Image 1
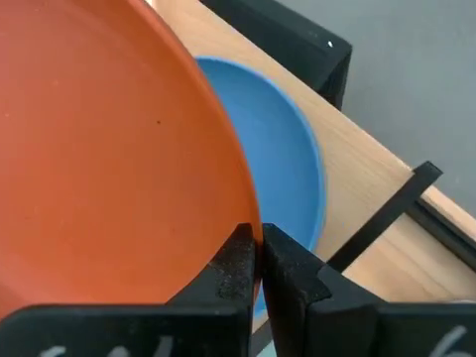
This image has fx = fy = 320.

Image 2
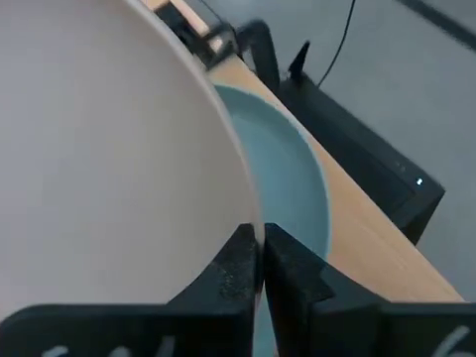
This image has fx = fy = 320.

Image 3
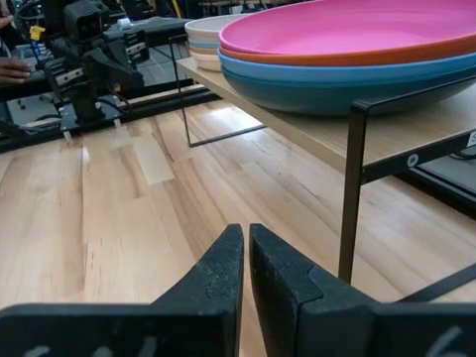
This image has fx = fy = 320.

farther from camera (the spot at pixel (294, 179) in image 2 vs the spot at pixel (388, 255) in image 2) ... the spot at pixel (294, 179) in image 2
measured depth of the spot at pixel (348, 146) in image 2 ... 30.5 inches
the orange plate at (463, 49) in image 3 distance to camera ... 7.3 inches
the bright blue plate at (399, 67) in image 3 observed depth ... 7.3 inches
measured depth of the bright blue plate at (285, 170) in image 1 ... 8.4 inches
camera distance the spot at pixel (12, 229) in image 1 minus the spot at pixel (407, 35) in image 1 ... -40.6 inches
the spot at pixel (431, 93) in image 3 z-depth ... 7.2 inches
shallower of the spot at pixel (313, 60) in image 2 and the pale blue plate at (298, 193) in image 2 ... the pale blue plate at (298, 193) in image 2
